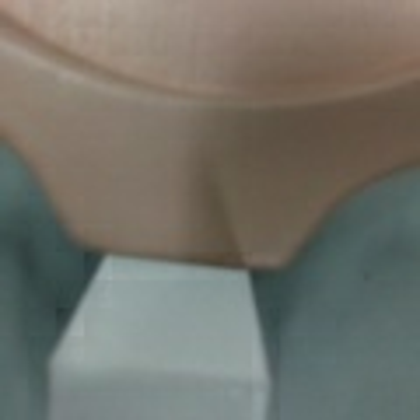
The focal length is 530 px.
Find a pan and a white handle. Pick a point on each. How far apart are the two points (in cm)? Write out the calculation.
Pan: pixel (211, 131), depth ≈ 6.5 cm
White handle: pixel (162, 344), depth ≈ 5.0 cm
Difference across the image ≈ 2.3 cm
Depth difference = 6.5 − 5.0 = 1.5 cm
Total distance = √(difference across the image² + depth difference²) = √(2.3² + 1.5²) = 2.7 cm
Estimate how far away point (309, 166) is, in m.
0.066
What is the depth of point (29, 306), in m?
0.089
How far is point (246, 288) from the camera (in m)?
0.065
